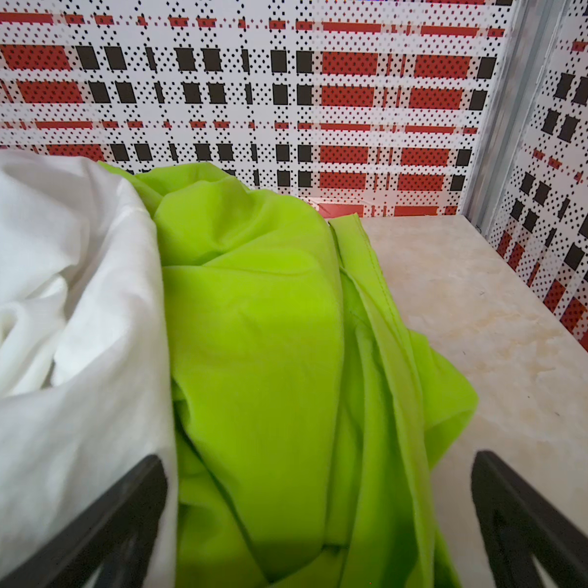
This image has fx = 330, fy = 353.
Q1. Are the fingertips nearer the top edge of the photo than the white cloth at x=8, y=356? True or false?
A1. False.

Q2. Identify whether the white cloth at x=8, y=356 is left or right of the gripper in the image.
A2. Left.

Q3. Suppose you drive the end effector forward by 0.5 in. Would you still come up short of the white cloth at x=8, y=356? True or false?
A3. True.

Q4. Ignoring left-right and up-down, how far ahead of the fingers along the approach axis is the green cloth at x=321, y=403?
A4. 2.6 cm.

